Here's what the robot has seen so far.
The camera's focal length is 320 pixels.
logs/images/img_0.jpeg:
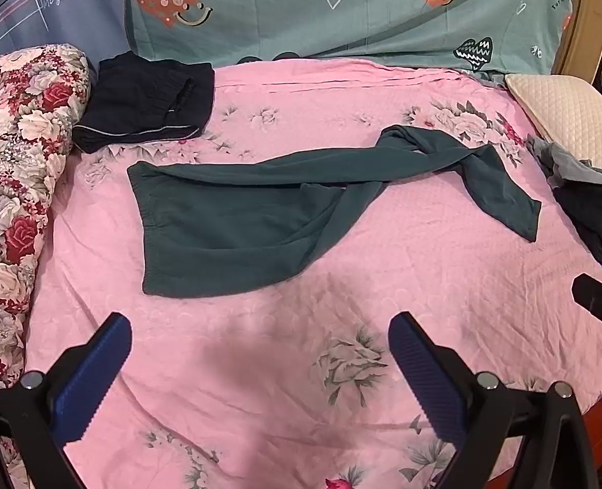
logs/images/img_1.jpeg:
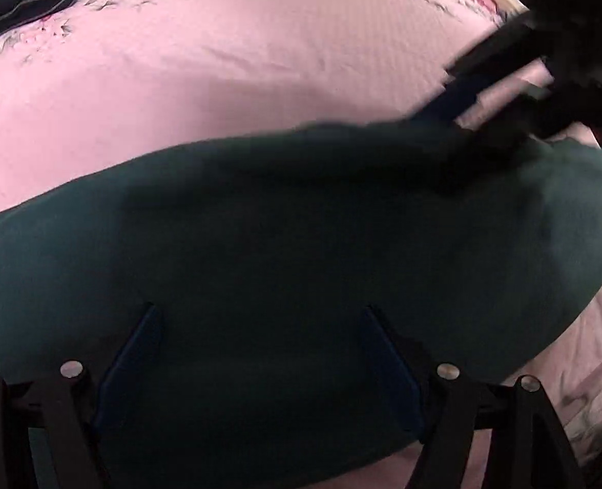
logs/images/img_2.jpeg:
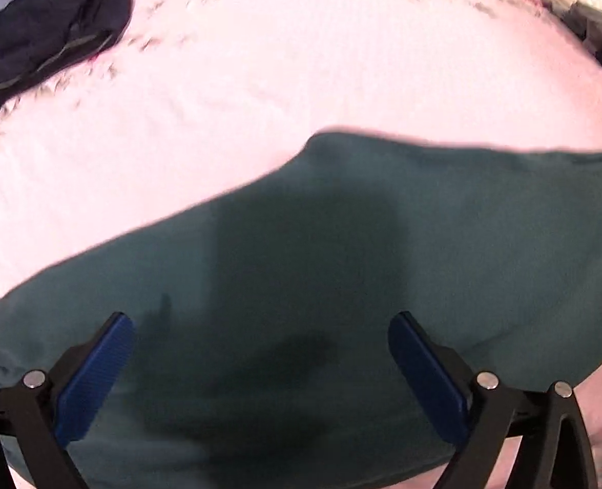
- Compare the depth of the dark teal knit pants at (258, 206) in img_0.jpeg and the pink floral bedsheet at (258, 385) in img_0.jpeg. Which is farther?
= dark teal knit pants
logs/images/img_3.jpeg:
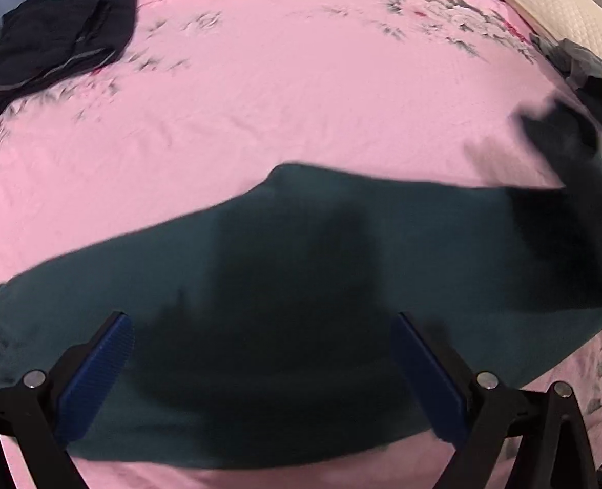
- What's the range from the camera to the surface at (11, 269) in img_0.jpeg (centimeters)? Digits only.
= 27.6
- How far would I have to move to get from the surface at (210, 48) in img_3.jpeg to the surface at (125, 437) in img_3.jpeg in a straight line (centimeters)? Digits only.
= 36.9
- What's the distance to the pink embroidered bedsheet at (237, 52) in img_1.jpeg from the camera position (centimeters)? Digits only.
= 18.9
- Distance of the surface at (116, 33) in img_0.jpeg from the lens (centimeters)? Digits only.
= 46.4
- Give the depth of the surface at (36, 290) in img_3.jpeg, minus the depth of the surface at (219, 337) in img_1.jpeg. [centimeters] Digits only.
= 4.9
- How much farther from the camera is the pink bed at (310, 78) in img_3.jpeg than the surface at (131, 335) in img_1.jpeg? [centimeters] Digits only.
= 19.1
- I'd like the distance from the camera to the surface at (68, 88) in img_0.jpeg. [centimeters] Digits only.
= 40.6
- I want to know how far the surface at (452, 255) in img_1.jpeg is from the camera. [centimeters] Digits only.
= 14.5
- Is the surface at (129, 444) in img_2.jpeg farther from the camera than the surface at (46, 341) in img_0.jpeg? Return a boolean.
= false
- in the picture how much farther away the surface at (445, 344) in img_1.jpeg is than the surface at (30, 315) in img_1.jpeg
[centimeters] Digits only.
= 3.7
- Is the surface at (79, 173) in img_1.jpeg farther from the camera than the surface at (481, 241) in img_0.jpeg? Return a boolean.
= false
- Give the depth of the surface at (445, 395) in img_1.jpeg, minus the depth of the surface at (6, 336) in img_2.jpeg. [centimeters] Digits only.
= -4.8
